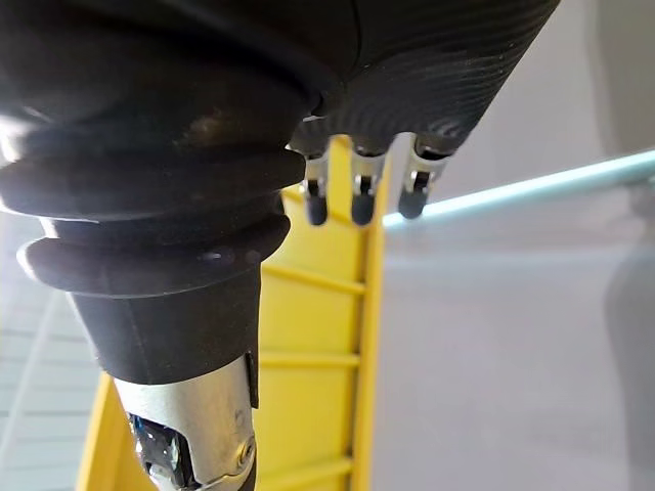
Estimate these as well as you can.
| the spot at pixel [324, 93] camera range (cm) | 6 |
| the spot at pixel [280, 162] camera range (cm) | 6 |
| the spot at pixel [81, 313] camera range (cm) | 6 |
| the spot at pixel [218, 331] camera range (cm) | 7 |
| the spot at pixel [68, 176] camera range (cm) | 4 |
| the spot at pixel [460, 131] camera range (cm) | 11 |
